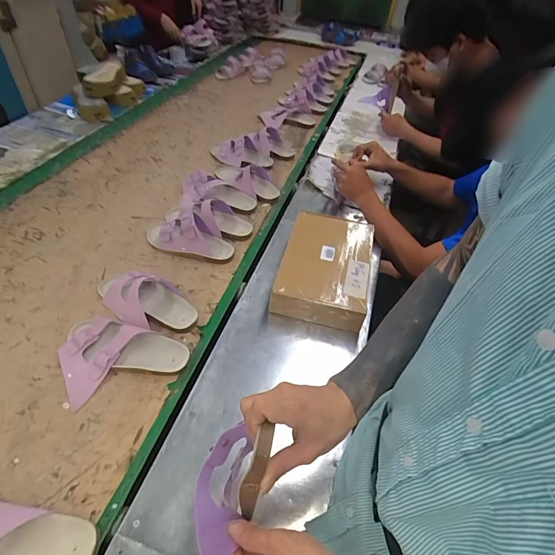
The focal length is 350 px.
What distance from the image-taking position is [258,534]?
39.4cm

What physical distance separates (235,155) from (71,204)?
1.745 ft

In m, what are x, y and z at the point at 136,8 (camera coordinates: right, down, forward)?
(-0.775, -1.482, 1.948)

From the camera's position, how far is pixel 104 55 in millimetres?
2049

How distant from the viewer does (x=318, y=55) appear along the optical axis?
2091mm

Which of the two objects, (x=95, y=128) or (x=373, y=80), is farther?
(x=373, y=80)

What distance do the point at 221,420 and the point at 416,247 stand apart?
25.47 inches

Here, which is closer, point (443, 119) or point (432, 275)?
point (432, 275)

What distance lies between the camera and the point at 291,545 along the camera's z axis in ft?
1.233

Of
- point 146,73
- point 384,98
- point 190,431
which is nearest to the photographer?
point 190,431

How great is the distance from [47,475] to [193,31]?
8.509 feet

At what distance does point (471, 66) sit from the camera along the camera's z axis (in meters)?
1.303

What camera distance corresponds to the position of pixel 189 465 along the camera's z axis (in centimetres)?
56.3

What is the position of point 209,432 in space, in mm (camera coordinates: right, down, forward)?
(-117, 263, 603)

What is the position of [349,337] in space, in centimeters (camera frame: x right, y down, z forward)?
(15.4, 13.0, 76.0)

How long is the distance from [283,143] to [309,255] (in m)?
0.684

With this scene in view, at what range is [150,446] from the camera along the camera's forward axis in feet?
1.905

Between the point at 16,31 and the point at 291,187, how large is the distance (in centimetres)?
130.5

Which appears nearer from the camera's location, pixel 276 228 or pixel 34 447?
pixel 34 447

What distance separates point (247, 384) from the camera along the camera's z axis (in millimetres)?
679

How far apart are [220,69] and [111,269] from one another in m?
1.615

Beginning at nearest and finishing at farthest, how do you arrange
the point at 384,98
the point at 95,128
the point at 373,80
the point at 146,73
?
the point at 95,128, the point at 384,98, the point at 146,73, the point at 373,80

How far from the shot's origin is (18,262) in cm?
84.5
